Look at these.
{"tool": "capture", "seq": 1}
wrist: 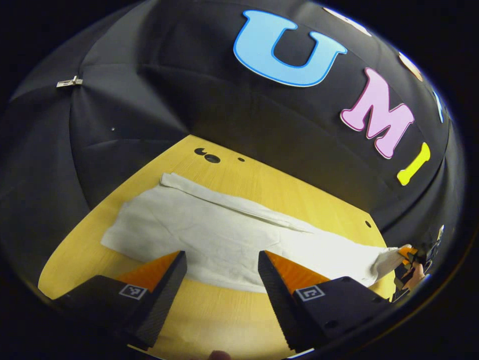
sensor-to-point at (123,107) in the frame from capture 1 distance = 397 mm
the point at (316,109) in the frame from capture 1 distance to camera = 412 mm
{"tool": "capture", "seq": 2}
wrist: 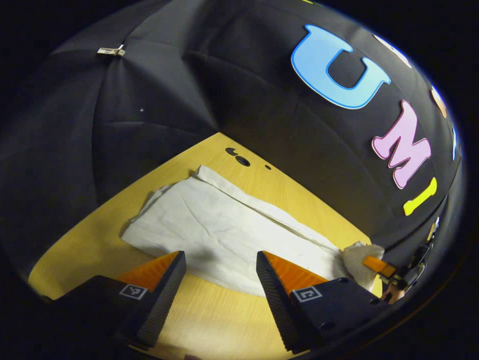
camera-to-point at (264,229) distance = 305 mm
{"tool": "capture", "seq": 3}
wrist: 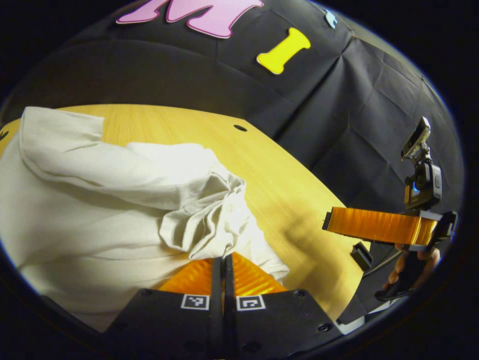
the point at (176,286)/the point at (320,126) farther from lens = The point at (320,126)
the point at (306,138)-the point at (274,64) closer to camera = The point at (274,64)
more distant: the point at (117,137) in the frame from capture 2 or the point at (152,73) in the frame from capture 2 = The point at (117,137) in the frame from capture 2
